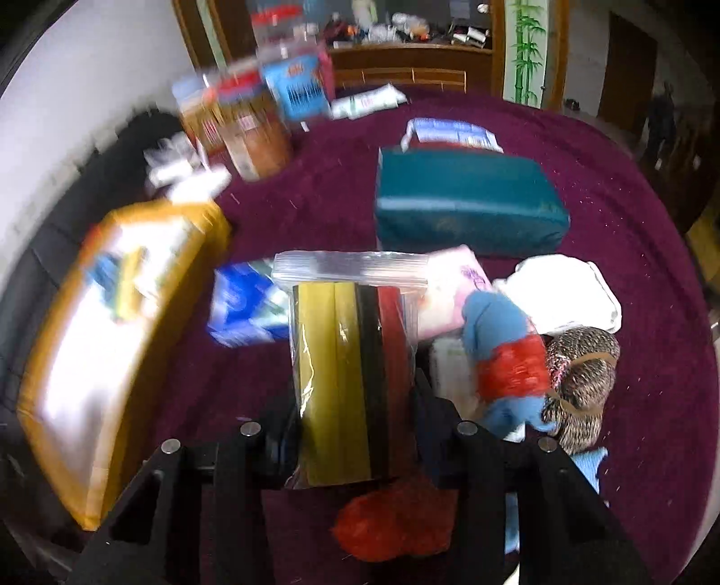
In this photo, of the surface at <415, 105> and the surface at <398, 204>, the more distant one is the surface at <415, 105>.
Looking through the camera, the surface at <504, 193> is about one hundred sixty-three millimetres away.
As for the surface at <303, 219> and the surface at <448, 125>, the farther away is the surface at <448, 125>.
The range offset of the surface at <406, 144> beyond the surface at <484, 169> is one hundred twenty-seven millimetres.
